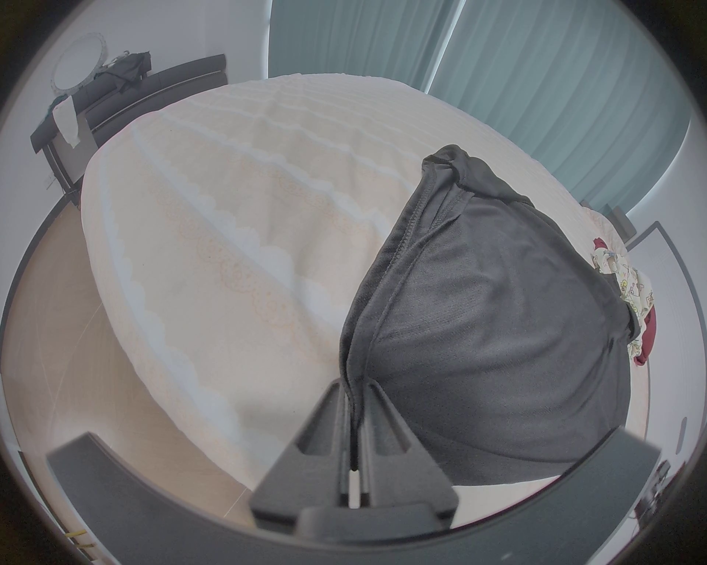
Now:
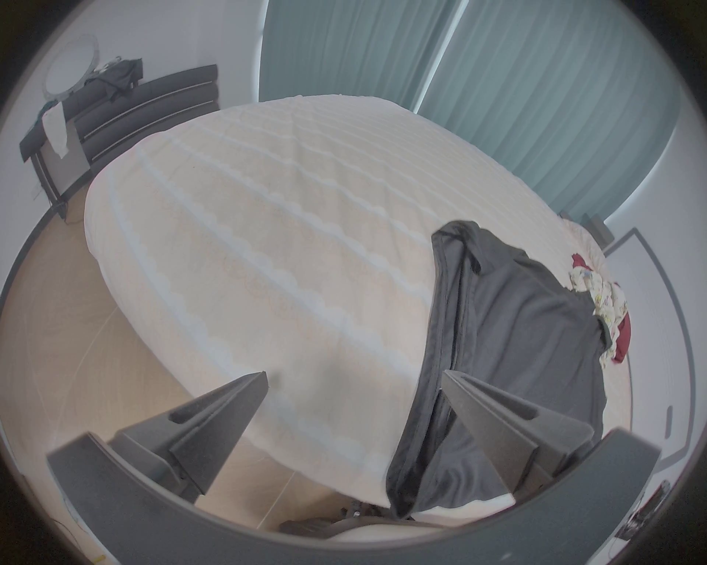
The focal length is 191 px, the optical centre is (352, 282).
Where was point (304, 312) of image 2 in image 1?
[211, 231]
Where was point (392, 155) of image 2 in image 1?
[379, 113]
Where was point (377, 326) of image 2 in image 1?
[295, 249]
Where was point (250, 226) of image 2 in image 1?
[196, 164]
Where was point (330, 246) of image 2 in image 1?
[267, 173]
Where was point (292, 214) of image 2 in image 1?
[241, 151]
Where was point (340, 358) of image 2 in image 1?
[231, 283]
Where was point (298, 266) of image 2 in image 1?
[224, 191]
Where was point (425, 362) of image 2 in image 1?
[360, 306]
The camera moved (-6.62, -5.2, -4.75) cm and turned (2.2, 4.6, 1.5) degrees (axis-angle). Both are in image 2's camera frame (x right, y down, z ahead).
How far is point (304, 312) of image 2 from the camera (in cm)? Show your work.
In image 1: (211, 231)
Lens distortion: too large to triangulate
Depth ≈ 15.0 cm
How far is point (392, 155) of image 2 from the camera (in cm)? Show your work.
In image 1: (379, 113)
Lens distortion: too large to triangulate
Depth ≈ 36.6 cm
